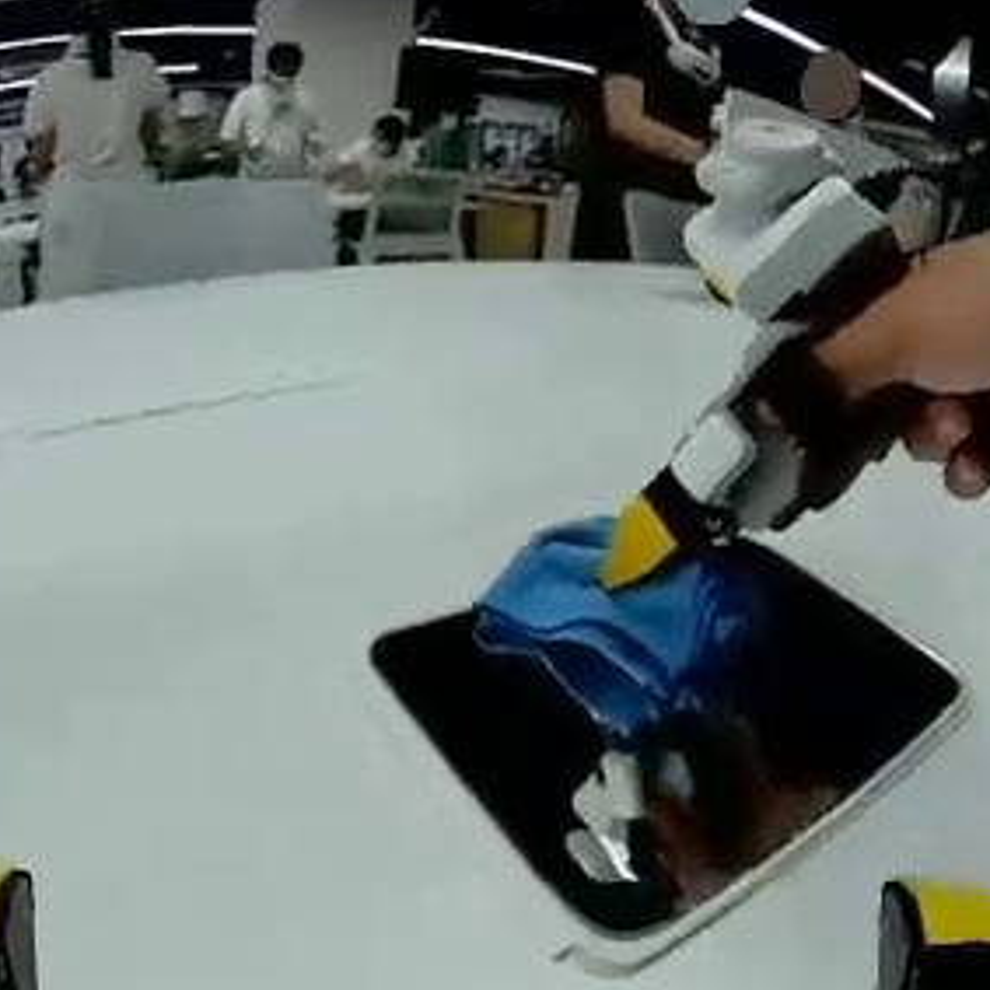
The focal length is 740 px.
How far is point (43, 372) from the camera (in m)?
0.686
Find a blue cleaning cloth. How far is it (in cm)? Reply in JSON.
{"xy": [645, 652], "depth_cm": 27.9}
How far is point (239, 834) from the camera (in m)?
0.226
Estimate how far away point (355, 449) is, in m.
0.498
